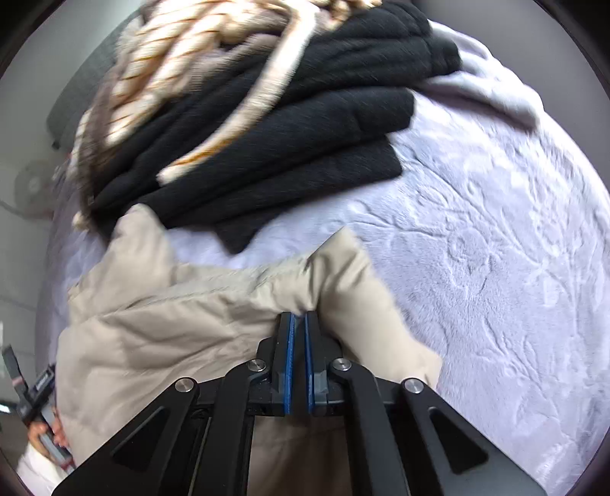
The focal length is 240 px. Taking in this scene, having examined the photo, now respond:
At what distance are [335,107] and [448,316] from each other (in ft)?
0.435

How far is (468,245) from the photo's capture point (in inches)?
4.28

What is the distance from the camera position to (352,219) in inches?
5.45

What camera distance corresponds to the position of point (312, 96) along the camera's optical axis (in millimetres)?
123

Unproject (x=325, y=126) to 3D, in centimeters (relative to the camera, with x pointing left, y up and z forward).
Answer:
(-1.6, 7.9, 12.1)

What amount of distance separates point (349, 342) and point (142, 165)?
192 mm

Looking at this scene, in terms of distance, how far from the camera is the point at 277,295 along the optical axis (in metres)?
0.118

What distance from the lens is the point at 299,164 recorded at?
140 millimetres

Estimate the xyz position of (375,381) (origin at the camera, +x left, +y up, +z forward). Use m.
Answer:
(-0.025, -0.039, 0.067)

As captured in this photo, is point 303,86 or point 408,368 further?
point 303,86

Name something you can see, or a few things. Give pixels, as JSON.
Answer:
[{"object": "cream striped garment", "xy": [171, 68]}]

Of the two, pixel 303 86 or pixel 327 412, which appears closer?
pixel 327 412

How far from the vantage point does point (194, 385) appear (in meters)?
0.066

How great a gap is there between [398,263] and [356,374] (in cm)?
7.2

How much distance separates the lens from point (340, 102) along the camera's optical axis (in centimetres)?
11.5

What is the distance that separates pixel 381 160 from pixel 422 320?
99 millimetres

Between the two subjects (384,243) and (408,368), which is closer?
(408,368)

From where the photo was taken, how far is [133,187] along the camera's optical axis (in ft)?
0.510
